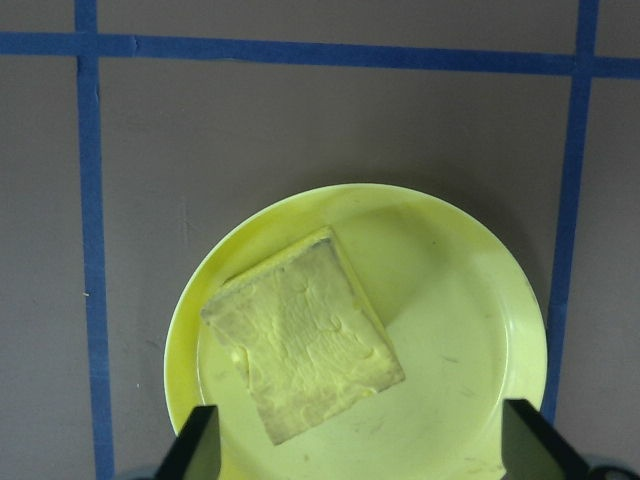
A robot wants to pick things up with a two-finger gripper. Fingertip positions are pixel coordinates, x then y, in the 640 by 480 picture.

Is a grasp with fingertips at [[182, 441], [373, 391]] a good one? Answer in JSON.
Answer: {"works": false, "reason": "slips"}

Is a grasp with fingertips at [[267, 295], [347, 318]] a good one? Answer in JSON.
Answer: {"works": false, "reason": "too_narrow"}

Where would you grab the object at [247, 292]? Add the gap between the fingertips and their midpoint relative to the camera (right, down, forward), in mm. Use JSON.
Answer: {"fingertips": [[225, 358], [384, 275]], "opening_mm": 80, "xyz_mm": [-9, 34, 203]}

